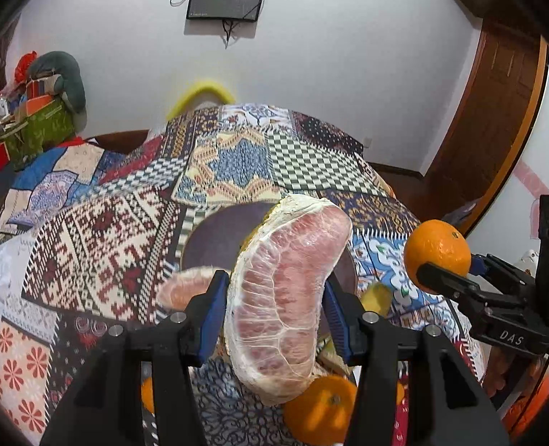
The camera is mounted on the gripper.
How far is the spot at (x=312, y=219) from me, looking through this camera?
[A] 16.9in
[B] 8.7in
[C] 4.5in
C
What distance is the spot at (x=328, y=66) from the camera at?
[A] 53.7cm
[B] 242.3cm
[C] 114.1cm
C
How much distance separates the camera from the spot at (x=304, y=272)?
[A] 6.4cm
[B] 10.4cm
B
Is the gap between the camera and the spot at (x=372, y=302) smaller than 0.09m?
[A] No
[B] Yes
A
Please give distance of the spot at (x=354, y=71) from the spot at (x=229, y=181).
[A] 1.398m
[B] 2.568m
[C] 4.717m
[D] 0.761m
A
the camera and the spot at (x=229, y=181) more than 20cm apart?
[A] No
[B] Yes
B
